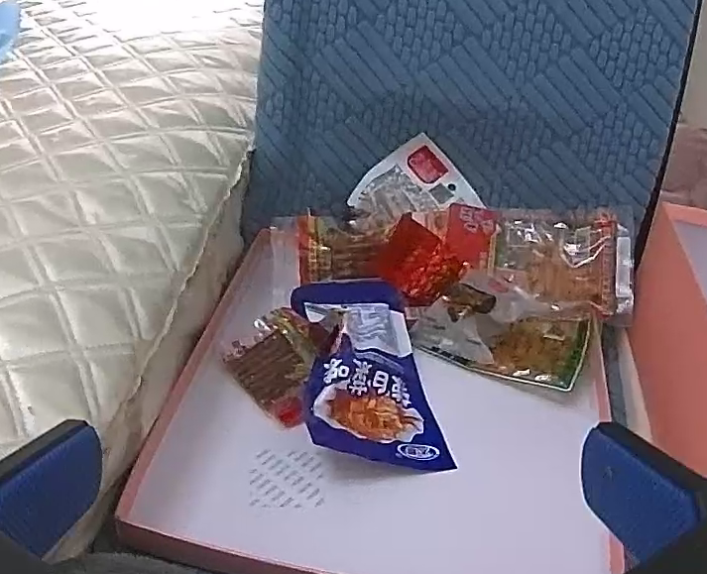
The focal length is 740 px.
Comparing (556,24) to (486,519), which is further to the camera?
(556,24)

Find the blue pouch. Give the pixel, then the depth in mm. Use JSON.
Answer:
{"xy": [371, 398], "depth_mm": 539}

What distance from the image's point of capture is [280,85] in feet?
2.00

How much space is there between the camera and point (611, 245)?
624 millimetres

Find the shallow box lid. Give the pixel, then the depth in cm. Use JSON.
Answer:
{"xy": [396, 546], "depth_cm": 46.1}

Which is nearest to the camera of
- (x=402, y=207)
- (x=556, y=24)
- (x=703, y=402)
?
(x=703, y=402)

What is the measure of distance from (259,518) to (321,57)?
0.36 meters

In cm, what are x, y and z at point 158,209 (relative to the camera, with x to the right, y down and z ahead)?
(-13.5, -5.3, 51.2)

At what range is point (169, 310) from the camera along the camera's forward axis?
478 millimetres

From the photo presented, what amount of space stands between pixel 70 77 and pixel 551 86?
422 millimetres

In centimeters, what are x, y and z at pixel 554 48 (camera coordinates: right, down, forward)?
(16.0, -19.0, 56.9)

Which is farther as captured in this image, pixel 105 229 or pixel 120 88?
pixel 120 88

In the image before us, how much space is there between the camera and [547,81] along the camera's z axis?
1.917ft

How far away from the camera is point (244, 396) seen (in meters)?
0.55

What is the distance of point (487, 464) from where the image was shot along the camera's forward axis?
1.718 feet

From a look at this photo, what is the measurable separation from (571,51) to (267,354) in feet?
1.11

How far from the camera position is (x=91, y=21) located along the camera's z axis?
2.528 feet

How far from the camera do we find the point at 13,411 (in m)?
0.36

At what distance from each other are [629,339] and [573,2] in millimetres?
292
